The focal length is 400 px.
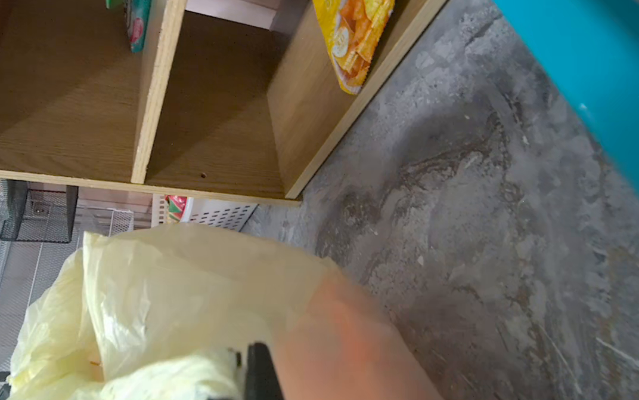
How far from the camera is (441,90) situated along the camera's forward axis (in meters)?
0.265

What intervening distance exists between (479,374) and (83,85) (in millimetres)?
382

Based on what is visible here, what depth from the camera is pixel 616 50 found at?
0.082m

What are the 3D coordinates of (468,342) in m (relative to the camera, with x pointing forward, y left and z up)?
(0.245, -0.075, -0.068)

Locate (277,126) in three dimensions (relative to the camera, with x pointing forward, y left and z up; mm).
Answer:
(440, 49, 78)

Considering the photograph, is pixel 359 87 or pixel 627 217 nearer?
pixel 627 217

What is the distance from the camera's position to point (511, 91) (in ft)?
0.737

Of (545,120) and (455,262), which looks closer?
(545,120)

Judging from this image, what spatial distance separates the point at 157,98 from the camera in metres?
0.257

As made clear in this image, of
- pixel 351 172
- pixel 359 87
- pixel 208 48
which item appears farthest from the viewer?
pixel 208 48

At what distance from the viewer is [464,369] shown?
0.808ft

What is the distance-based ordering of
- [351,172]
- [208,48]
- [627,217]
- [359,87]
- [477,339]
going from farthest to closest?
[208,48]
[351,172]
[359,87]
[477,339]
[627,217]

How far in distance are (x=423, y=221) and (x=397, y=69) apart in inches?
4.13

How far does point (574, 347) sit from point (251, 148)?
11.76 inches

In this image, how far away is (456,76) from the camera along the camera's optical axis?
0.255m

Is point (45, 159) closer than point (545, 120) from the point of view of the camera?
No

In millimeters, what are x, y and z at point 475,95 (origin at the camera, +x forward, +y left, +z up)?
(244, -86, 57)

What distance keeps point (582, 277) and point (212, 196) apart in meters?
0.276

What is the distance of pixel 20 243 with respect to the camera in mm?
720

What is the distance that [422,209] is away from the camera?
0.906 ft

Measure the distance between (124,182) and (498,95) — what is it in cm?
28.6

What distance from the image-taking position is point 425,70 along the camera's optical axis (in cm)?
27.7

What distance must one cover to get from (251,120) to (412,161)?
0.696ft
